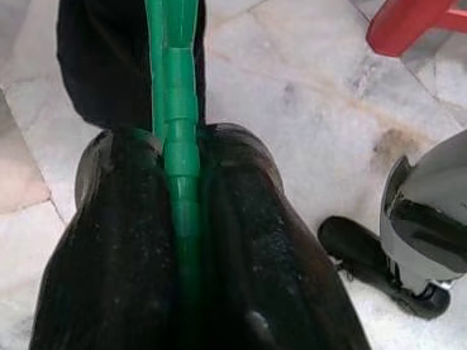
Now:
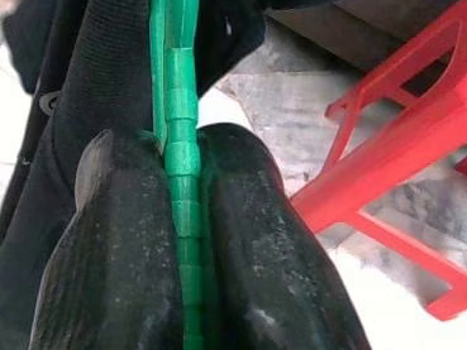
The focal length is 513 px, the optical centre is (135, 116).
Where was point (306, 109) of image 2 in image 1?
out of view
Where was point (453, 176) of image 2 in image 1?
out of view
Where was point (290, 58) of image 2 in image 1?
out of view
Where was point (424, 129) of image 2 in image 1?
out of view
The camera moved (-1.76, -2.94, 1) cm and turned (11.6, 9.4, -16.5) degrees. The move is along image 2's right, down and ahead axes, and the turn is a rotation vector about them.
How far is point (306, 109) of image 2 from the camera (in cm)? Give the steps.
Match in image 1: out of view, so can't triangulate
Depth ≈ 107.6 cm
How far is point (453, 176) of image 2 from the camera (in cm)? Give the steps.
Match in image 1: out of view, so can't triangulate
Depth ≈ 106.9 cm
